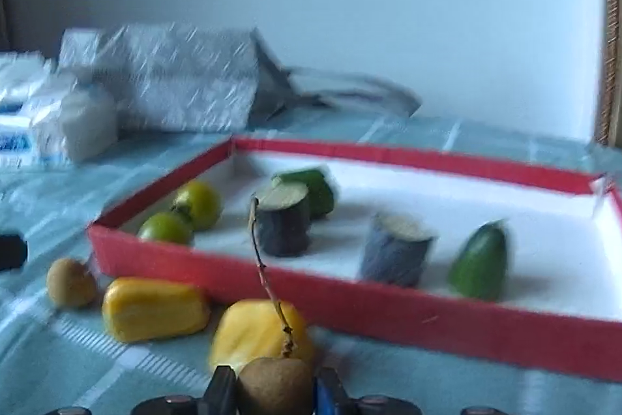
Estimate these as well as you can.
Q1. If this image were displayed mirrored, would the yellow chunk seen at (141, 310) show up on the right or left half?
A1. right

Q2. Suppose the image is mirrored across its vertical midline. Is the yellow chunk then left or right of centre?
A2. right

